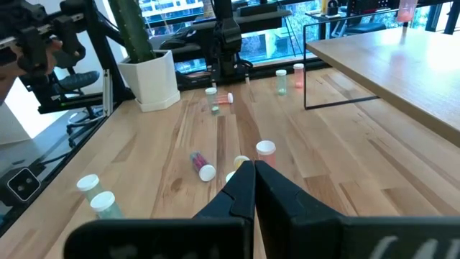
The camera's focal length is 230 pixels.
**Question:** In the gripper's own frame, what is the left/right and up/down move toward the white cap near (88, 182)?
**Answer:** Left: 20.8cm; down: 12.0cm

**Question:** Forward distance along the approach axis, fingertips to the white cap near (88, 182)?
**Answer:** 17.2cm

